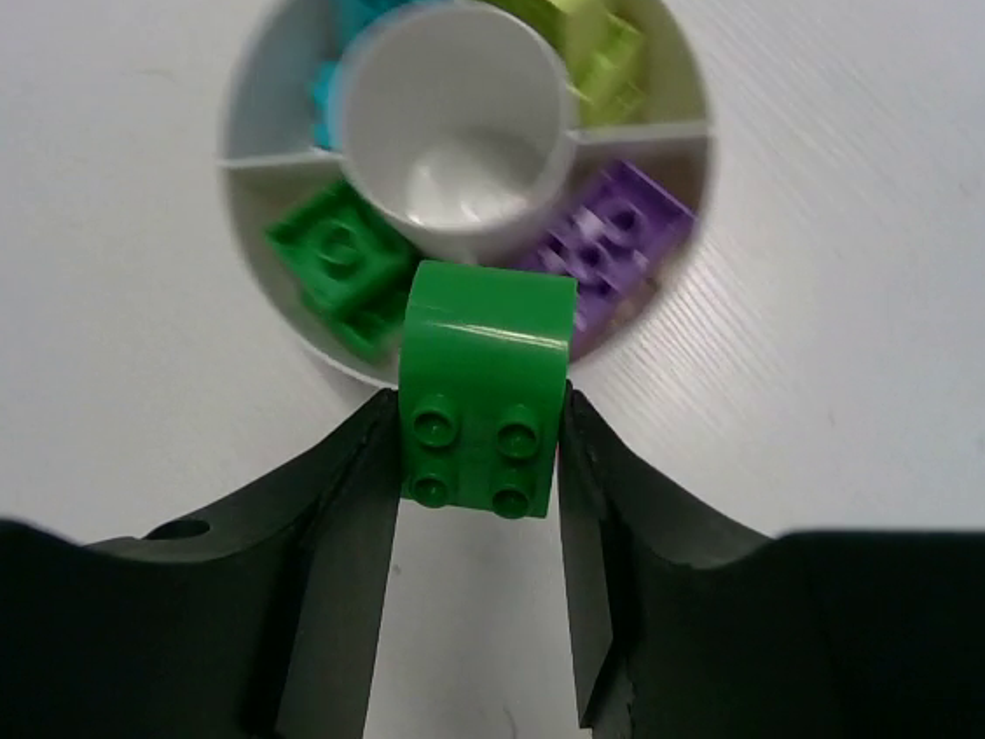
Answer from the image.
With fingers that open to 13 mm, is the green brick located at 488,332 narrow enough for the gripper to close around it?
no

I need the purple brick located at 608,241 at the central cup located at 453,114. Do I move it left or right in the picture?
left

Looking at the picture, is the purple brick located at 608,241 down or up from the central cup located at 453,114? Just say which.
down

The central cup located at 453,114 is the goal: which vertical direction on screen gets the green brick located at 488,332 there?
up

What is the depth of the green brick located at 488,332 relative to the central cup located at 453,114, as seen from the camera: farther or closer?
closer

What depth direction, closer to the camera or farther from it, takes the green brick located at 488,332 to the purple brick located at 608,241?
farther

